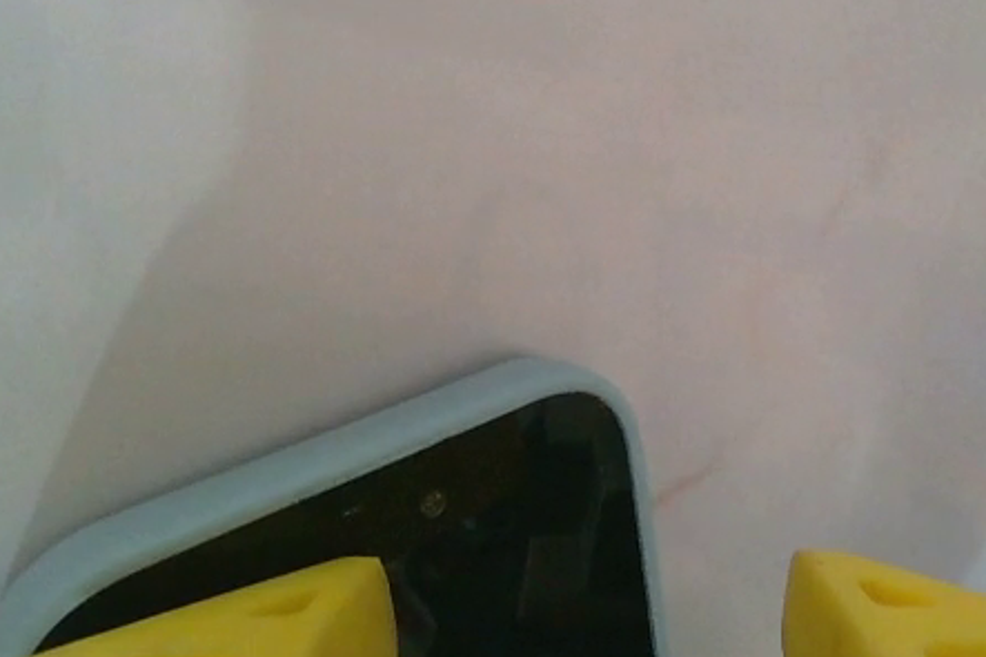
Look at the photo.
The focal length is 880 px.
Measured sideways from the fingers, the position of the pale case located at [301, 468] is 29 millimeters to the left.
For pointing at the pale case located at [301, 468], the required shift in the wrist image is up.
